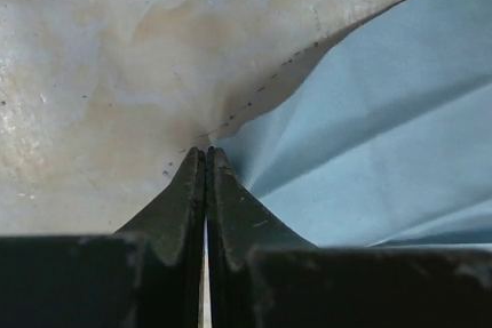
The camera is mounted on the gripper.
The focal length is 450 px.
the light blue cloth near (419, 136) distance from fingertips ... 0.077 m
